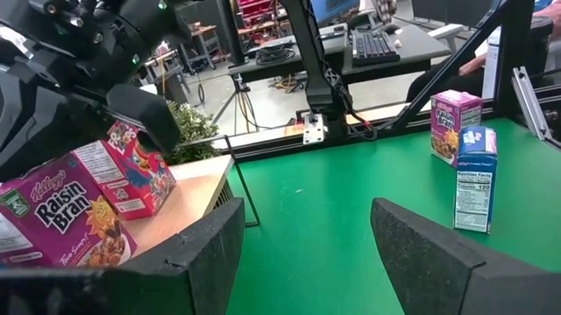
To center on the pink Raisin Bran box near column 63, row 231, the arm must translate left.
The axial distance from the jaws to the red box near column 129, row 171 is 196 millimeters.
The approach-axis offset between the TCP and the pink Raisin Bran box near column 63, row 231 is 96 millimeters.
